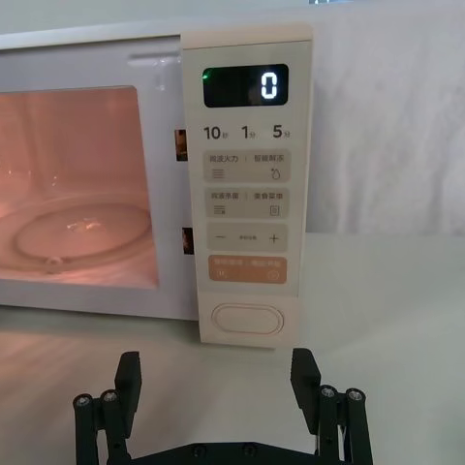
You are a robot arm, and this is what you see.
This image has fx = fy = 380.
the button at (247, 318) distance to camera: 307 mm
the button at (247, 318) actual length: 57 mm
